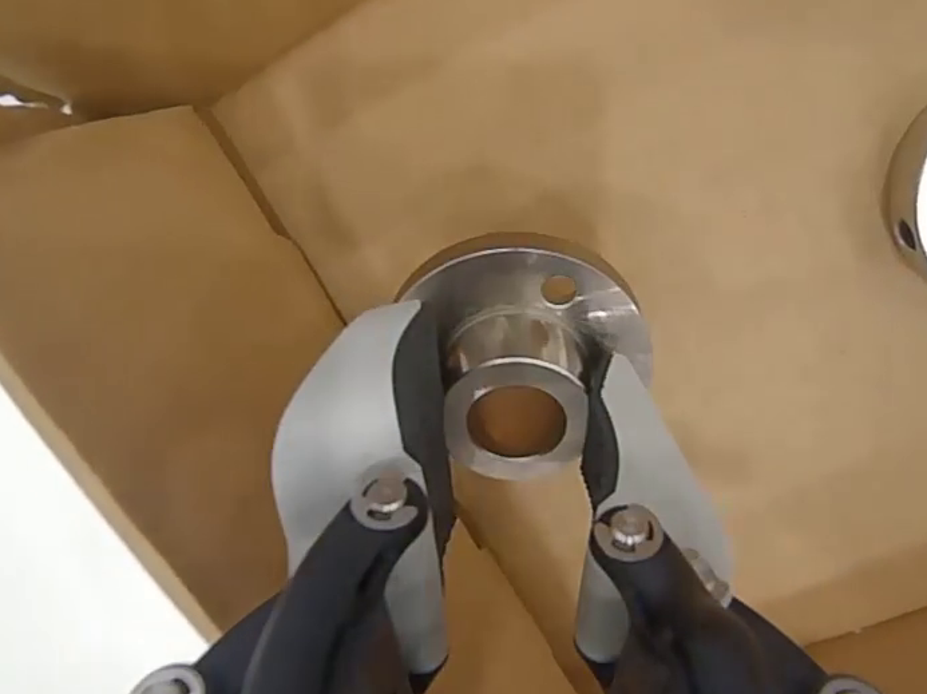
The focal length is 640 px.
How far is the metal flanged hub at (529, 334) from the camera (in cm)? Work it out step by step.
Physical size ≈ 4.7 cm
Endpoints: (498, 237), (571, 460)
Apparent size = sqrt((571 - 498)^2 + (460 - 237)^2) = 235 px
Distance = focal length * physical size / apparent size = 640 * 4.7 / 235 = 12.8 cm
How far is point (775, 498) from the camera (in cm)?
16.6
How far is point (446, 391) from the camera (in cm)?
12.0
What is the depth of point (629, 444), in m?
0.105
